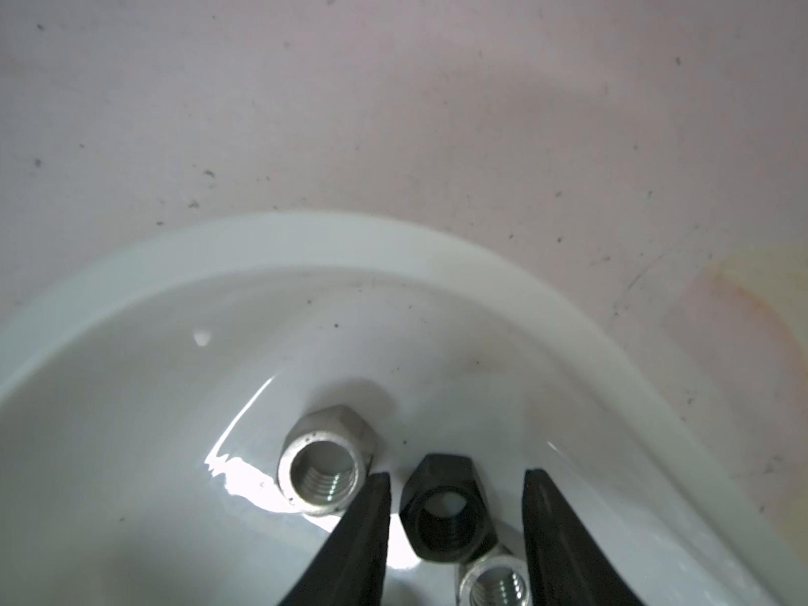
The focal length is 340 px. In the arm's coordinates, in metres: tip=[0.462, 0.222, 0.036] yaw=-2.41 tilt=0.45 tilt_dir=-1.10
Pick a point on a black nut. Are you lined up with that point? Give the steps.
Black nut: at (450, 535)
Going straight down, the gripper lands at: (455, 492)
Gap right in the image ~ -0.001 m
Gap up in the image ~ -0.014 m
Image right, in the arm's axes = (cos(yaw), sin(yaw)) = (cos(-2.41), sin(-2.41)) = (-0.744, -0.668)
Image up, in the arm's axes = (-sin(yaw), cos(yaw)) = (0.668, -0.744)
Move = gap right * image right + gap up * image up = -0.001 * (-0.744, -0.668) + (-0.014) * (0.668, -0.744) = (-0.009, 0.011) m
New position = tip + move = (0.462, 0.222) + (-0.009, 0.011) = (0.453, 0.233) m
Length of the move = sqrt((-0.009)**2 + 0.011**2) = 0.014 m
Lined up (within 0.02 m)? 0.014 < 0.02, so yes
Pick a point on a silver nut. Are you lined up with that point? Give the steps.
Silver nut: at (329, 445)
Going straight down, the gripper lands at: (455, 492)
Gap right in the image ~ -0.036 m
Gap up in the image ~ 0.011 m
Image right, in the arm's axes = (cos(yaw), sin(yaw)) = (cos(-2.41), sin(-2.41)) = (-0.744, -0.668)
Image up, in the arm's axes = (-sin(yaw), cos(yaw)) = (0.668, -0.744)
Move = gap right * image right + gap up * image up = -0.036 * (-0.744, -0.668) + 0.011 * (0.668, -0.744) = (0.034, 0.016) m
New position = tip + move = (0.462, 0.222) + (0.034, 0.016) = (0.496, 0.238) m
Length of the move = sqrt(0.034**2 + 0.016**2) = 0.038 m
Lined up (within 0.02 m)? 0.038 >= 0.02, so no
